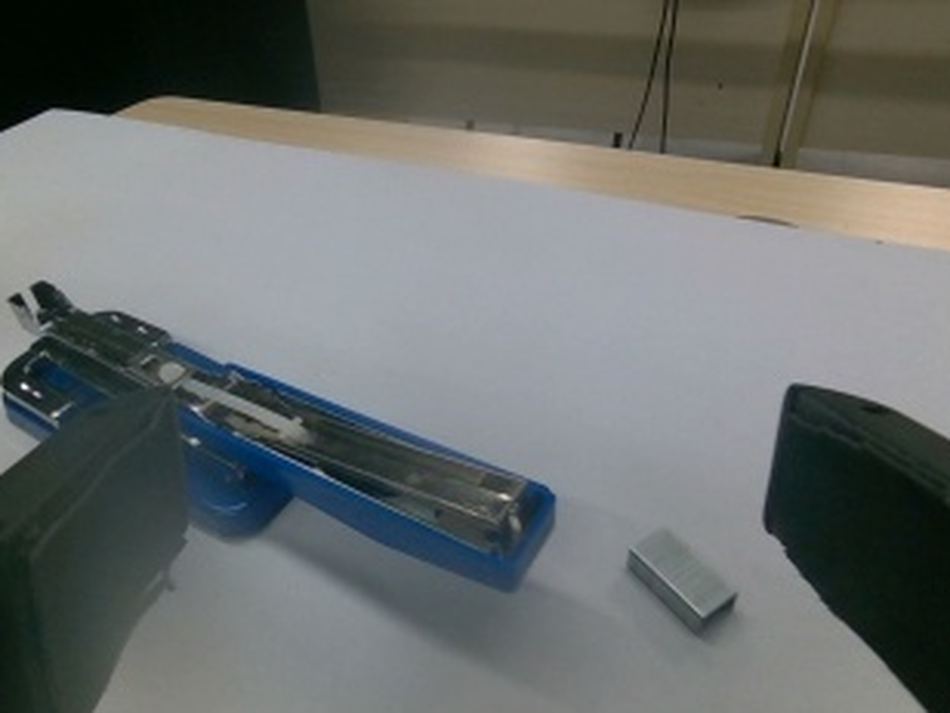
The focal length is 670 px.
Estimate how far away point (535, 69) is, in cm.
136.0
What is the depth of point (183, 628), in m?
0.178
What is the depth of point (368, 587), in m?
0.181
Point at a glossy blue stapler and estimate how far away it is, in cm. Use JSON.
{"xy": [282, 446], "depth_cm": 18.1}
